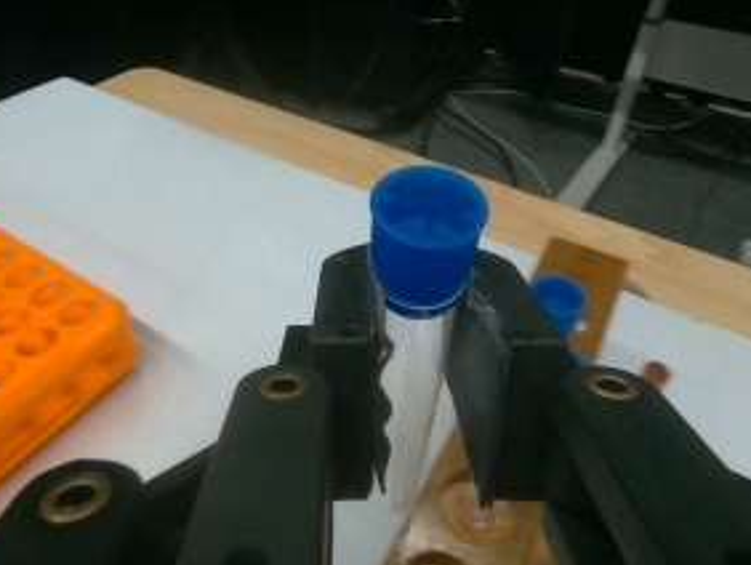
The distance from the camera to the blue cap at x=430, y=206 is 7.4 cm.
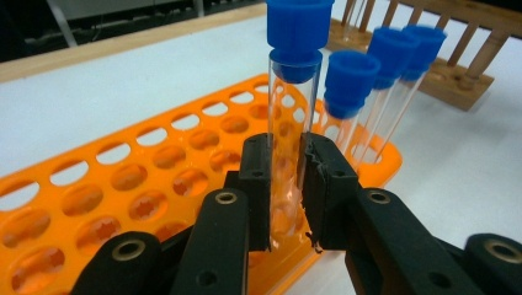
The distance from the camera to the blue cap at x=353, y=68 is 8.5 cm.
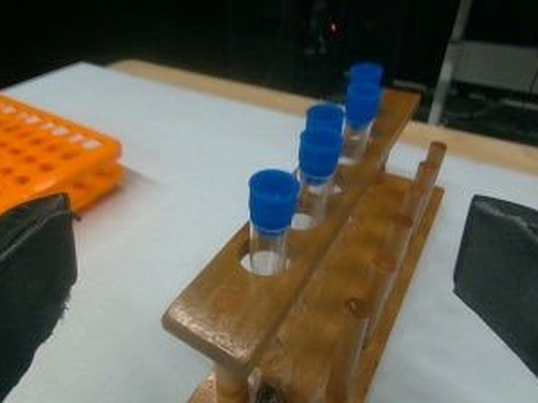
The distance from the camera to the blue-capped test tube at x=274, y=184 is 13.0 cm.
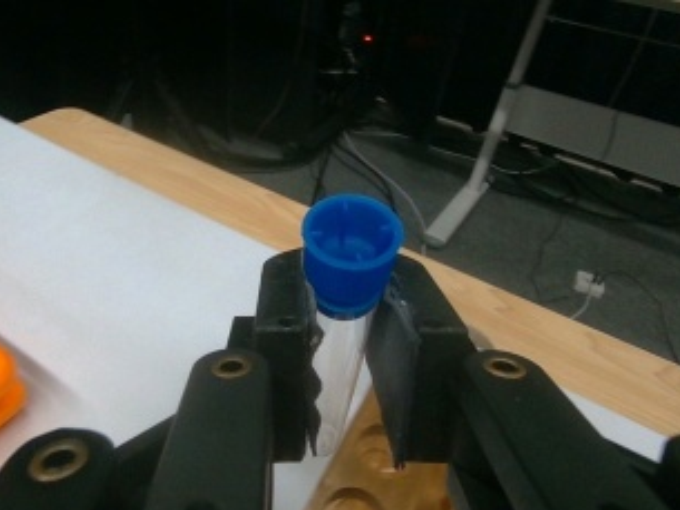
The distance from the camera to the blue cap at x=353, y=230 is 7.2 cm.
